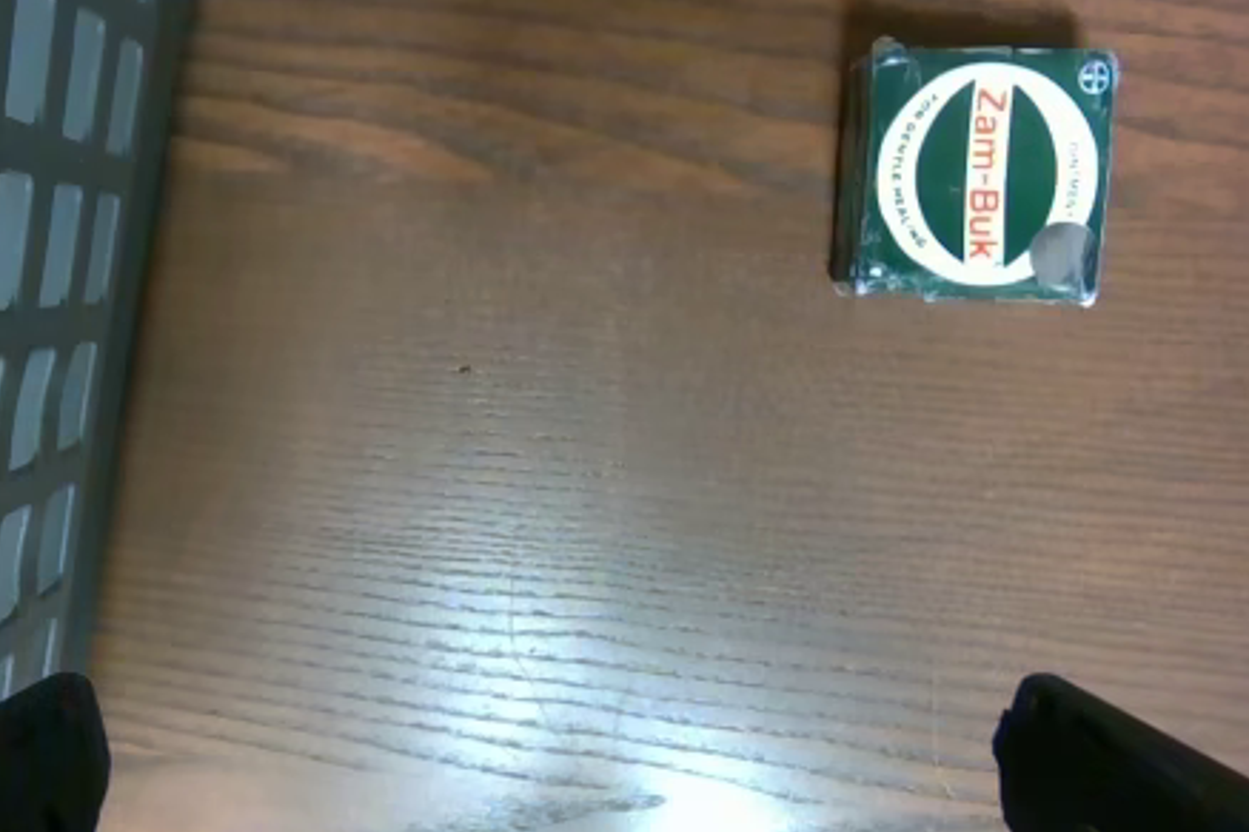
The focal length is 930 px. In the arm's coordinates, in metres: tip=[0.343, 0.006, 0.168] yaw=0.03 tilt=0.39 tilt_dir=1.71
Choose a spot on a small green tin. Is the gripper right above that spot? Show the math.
Small green tin: at (976, 149)
Spot straight below the gripper: (566, 477)
Error right in the image ≈ 0.103 m
Error up in the image ≈ 0.089 m
Image right, in the arm's axes = (cos(yaw), sin(yaw)) = (cos(0.03), sin(0.03)) = (1.000, 0.030)
Image up, in the arm's axes = (-sin(yaw), cos(yaw)) = (-0.030, 1.000)
Move = error right * image right + error up * image up = 0.103 * (1.000, 0.030) + 0.089 * (-0.030, 1.000) = (0.100, 0.092) m
New position = tip + move = (0.343, 0.006) + (0.100, 0.092) = (0.443, 0.098) m
Distance to move = sqrt(0.100^2 + 0.092^2) = 0.136 m
Lined up (within 0.02 m)? 0.136 >= 0.02, so no
